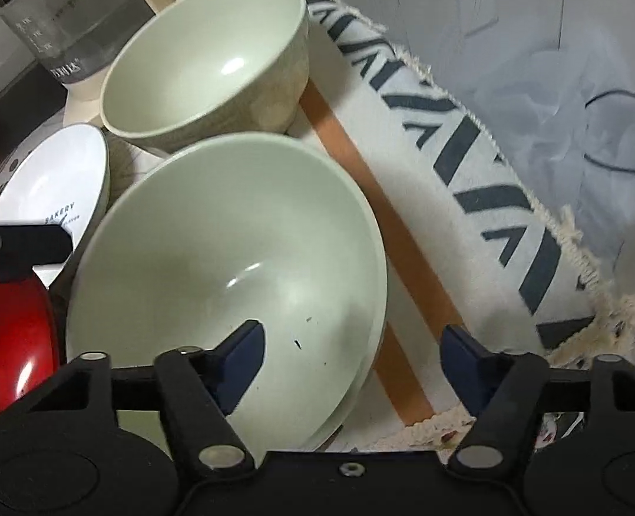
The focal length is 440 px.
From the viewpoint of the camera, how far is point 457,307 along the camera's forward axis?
20.7cm

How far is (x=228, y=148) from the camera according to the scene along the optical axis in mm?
199

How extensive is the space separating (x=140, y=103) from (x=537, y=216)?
0.275m

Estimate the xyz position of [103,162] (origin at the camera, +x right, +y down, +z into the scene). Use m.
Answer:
(-0.169, -0.071, 0.308)

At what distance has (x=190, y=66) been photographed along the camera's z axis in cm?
31.3

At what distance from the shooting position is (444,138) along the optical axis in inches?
9.40

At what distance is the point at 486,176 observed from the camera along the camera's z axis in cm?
22.2

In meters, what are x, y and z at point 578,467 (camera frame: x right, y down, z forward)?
(0.036, 0.031, 0.049)

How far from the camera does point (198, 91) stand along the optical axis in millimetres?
322

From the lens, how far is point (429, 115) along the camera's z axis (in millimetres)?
250

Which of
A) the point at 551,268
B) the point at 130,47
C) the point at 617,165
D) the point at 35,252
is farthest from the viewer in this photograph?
the point at 617,165

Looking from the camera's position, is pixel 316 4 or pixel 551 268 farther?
pixel 316 4

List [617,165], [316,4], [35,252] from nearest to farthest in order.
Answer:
[35,252], [316,4], [617,165]

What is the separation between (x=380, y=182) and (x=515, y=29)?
0.727 meters

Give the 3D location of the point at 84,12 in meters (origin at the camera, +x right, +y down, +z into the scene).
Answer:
(-0.193, -0.192, 0.276)

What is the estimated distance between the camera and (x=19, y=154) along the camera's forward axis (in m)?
0.420

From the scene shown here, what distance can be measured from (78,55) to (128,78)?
7.7cm

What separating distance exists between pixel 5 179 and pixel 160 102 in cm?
27.7

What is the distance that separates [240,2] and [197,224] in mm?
179

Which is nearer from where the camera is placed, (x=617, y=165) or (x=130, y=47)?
(x=130, y=47)

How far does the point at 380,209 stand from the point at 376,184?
1.6 cm

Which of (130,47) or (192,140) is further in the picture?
(130,47)

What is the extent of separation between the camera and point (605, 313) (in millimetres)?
188
